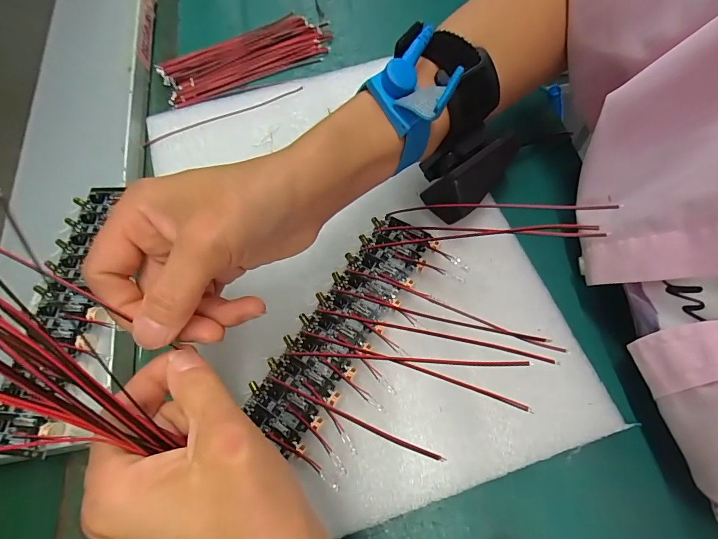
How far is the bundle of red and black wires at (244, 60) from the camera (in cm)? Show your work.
Opposite edges: (169, 88), (328, 28)
Real size ~ 14.7 cm
Size in the image = sqrt((328 - 169)**2 + (88 - 28)**2) = 170 px
Focal length ~ 390 px
Distance = focal length * real size / size in the image = 390 * 14.7 / 170 = 33.7 cm
